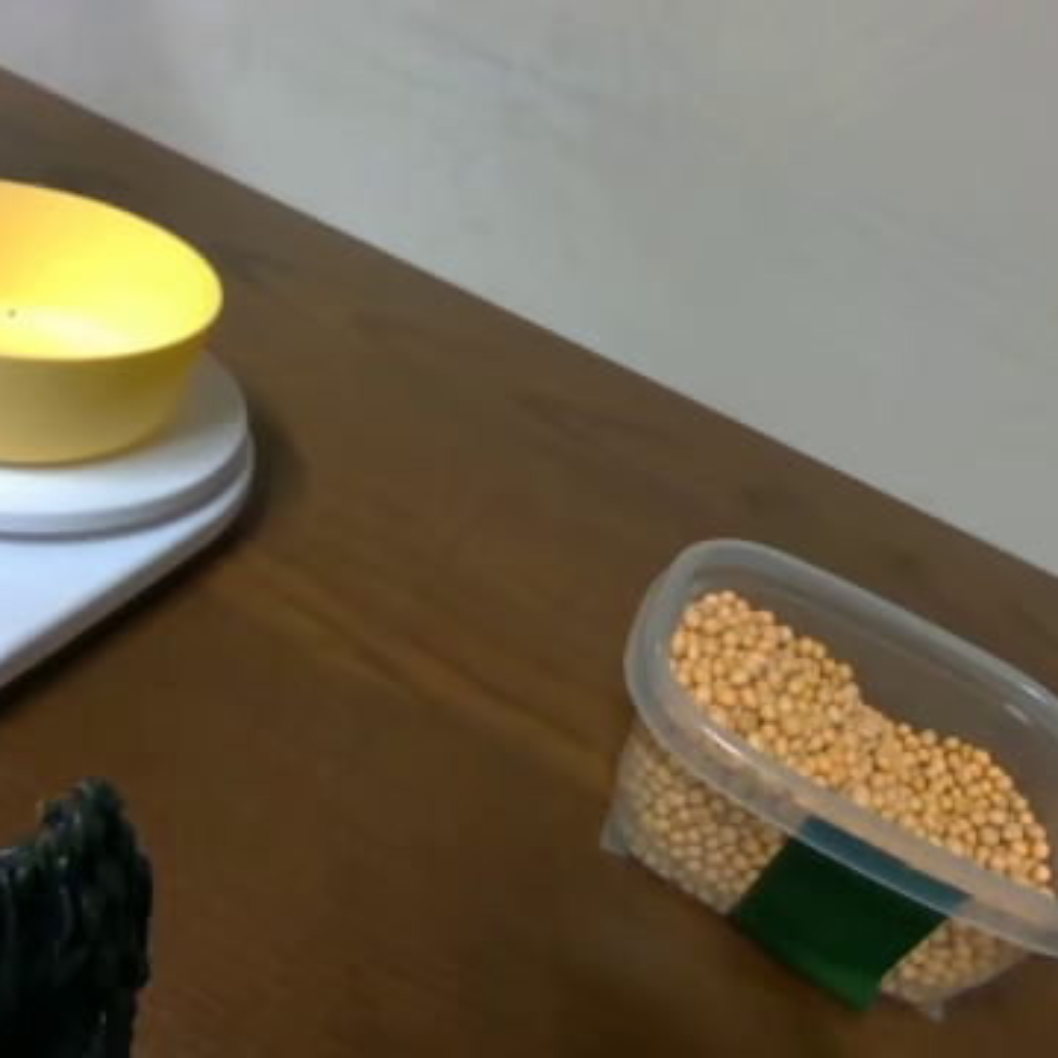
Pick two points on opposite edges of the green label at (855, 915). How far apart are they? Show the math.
True size ~ 4.5 cm
Edges: (779, 852), (904, 955)
Size in the image = sqrt((904 - 779)**2 + (955 - 852)**2) = 162 px
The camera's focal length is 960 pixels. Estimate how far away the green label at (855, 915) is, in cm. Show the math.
Distance = focal length * true size / size in the image = 960 * 4.5 / 162 = 26.7 cm
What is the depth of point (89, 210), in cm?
33.6
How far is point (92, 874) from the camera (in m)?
0.091
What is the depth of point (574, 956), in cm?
26.5
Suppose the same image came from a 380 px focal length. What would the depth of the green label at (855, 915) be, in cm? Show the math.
Distance = focal length * true size / size in the image = 380 * 4.5 / 162 = 10.6 cm
